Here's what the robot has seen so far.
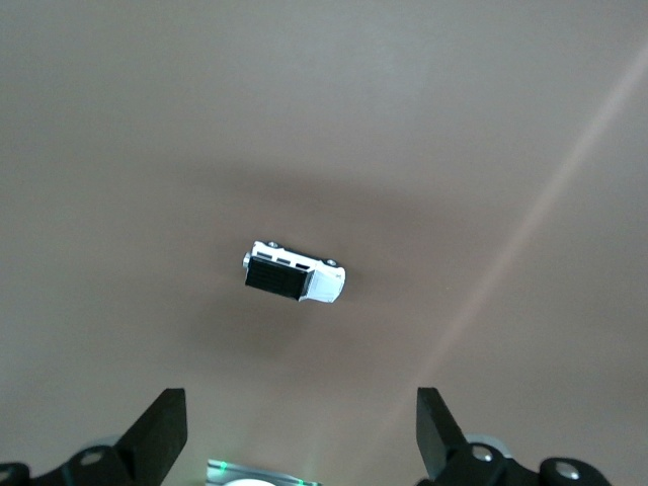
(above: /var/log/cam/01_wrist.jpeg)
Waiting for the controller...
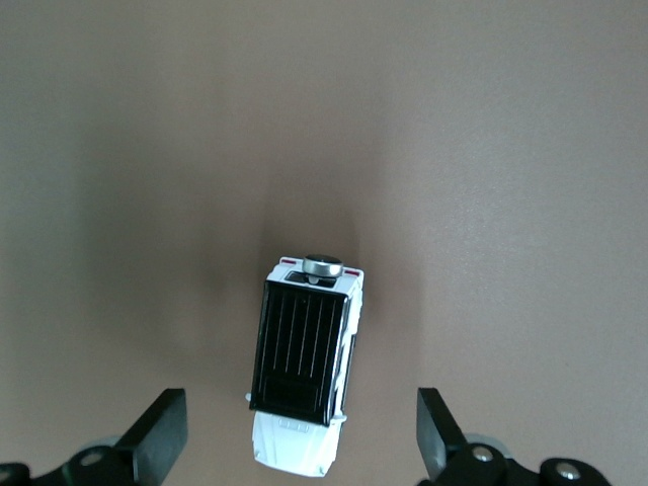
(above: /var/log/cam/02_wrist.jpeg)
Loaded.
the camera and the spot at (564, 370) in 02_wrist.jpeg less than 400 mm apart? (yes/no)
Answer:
yes
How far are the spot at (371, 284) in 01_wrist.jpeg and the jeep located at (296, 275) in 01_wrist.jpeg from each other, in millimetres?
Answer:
Around 112 mm, point to point.
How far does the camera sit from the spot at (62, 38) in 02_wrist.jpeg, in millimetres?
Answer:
The depth is 244 mm.
